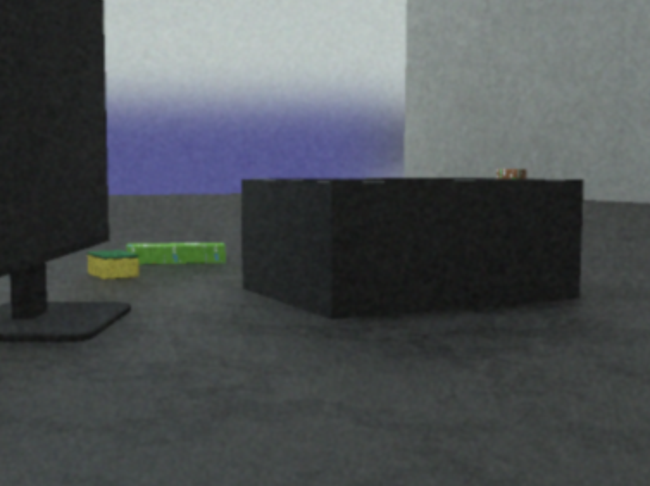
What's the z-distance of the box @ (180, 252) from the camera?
5 ft
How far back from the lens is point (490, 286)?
4 ft
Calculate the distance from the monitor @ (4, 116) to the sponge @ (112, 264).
2 ft
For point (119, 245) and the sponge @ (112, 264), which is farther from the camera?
Point (119, 245)
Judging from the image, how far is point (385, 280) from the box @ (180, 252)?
2 ft
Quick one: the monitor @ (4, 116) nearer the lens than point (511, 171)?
Yep
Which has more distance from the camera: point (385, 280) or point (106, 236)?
Point (106, 236)
